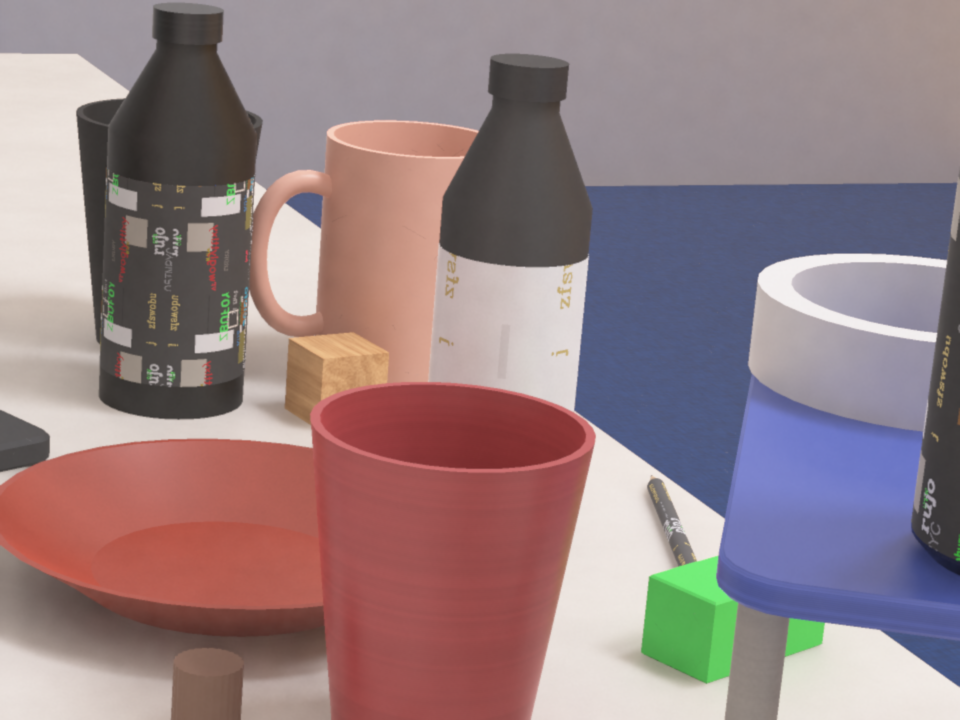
closer to viewer the plate seen at <177, 532> vs point <867, 182>: the plate seen at <177, 532>
direct distance point <729, 477>–the cube seen at <330, 369>: 226.0 cm
the bottle seen at <178, 229> vs point <529, 471> closest: point <529, 471>
point <252, 311> depth value: 122.4 cm
viewer distance to the cube seen at <330, 369>: 104.4 cm
spatial distance point <376, 259> to the bottle seen at <178, 229>: 9.8 cm
point <376, 259> depth from viewpoint: 107.7 cm
point <207, 181> depth value: 102.1 cm
